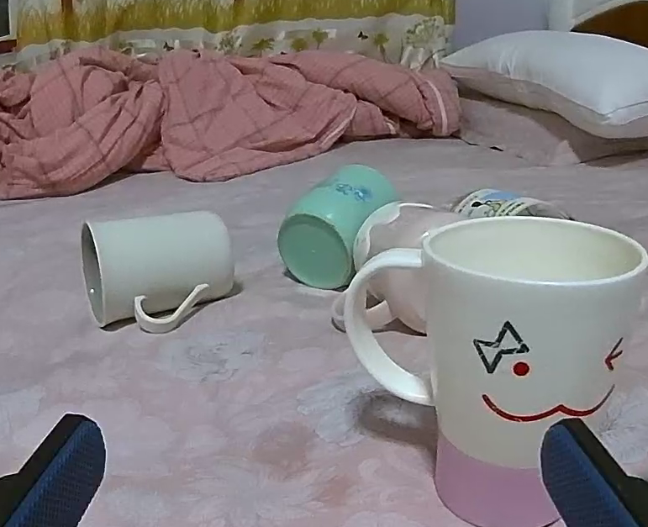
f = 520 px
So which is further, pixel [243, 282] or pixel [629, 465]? pixel [243, 282]
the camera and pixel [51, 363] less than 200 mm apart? no
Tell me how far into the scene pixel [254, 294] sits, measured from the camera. 420 mm
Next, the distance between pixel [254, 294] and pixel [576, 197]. 498 mm
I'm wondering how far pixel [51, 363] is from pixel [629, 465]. 341 mm
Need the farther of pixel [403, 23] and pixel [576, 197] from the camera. pixel [403, 23]
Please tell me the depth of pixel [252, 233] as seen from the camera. 583 mm
